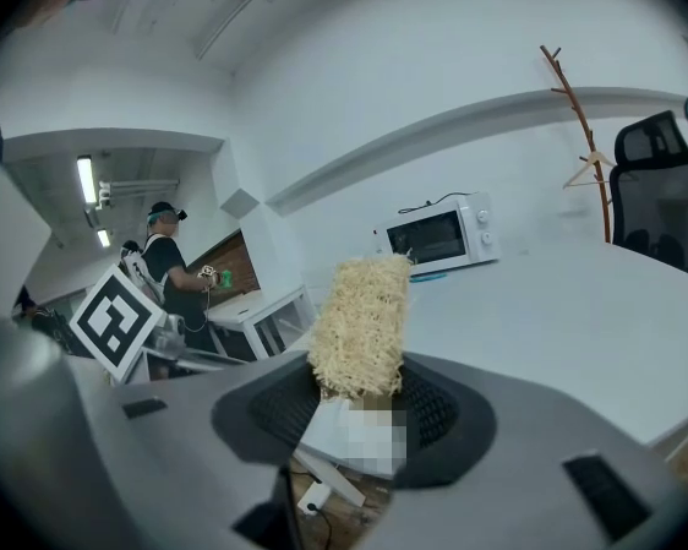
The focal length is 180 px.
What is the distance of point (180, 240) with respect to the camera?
8.935ft

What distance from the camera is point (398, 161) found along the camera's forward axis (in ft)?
3.265

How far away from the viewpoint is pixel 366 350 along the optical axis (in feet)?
0.302

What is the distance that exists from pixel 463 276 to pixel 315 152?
3.788ft

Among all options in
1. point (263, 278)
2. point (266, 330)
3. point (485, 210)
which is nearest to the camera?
point (485, 210)

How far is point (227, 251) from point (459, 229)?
2494 mm

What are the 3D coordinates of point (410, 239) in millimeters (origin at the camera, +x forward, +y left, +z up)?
(658, -250, 131)

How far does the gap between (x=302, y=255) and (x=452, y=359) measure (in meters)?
1.452

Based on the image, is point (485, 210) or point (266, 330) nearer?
point (485, 210)

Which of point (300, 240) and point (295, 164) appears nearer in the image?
point (295, 164)

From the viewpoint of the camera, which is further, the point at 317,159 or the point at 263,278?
the point at 263,278

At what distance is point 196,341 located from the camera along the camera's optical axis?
95.8 centimetres

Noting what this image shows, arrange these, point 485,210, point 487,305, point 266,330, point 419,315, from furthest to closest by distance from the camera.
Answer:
point 266,330
point 485,210
point 419,315
point 487,305

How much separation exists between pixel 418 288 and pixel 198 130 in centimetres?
192.1

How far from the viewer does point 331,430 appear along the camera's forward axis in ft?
0.685

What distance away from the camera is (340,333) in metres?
0.096

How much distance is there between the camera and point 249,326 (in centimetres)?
94.1

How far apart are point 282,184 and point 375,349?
1483 mm

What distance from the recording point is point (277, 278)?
5.116 ft

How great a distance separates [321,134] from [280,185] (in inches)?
19.44

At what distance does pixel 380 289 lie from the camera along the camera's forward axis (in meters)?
0.103

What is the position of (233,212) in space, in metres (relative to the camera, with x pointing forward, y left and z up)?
(1.536, 1.045, 0.571)

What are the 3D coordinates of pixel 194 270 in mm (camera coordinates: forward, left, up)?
(2782, 2651, 47)
